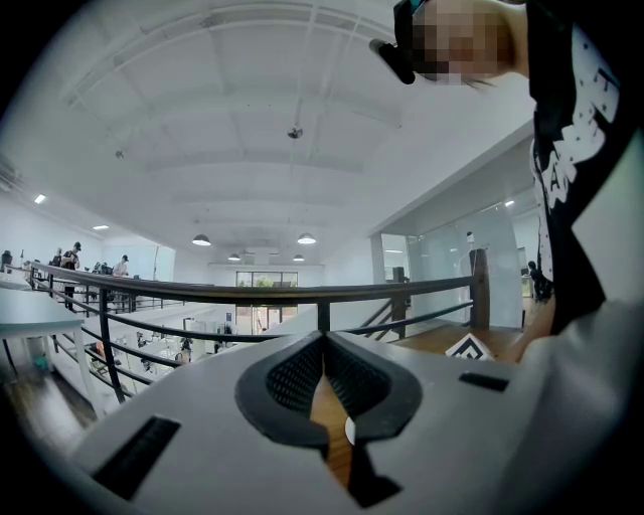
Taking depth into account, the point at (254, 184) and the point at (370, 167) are 3.10 metres apart.
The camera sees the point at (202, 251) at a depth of 5.79 metres.
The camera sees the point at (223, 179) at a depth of 3.43 metres.
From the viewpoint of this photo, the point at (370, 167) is 3.18 metres away.
